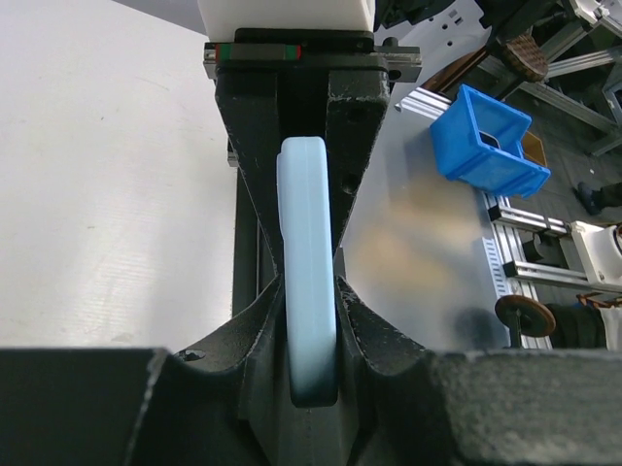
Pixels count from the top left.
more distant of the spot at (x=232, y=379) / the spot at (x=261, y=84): The spot at (x=261, y=84).
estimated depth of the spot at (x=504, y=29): 0.397 m.
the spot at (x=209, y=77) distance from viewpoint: 0.141 m.
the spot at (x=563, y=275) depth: 0.804 m.
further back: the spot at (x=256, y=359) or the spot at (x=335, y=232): The spot at (x=335, y=232).
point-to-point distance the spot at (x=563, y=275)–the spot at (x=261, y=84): 0.878 m.
